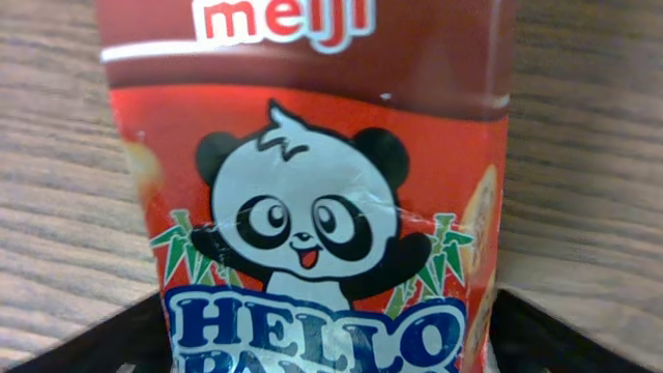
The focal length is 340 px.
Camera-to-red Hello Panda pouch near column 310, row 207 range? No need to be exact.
~5 cm
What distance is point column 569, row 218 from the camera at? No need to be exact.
~9 cm
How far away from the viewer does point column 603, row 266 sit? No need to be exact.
~10 cm
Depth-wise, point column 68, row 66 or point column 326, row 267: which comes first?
point column 326, row 267
